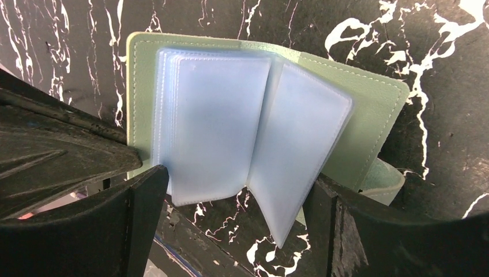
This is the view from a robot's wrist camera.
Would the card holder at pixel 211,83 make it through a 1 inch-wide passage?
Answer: nope
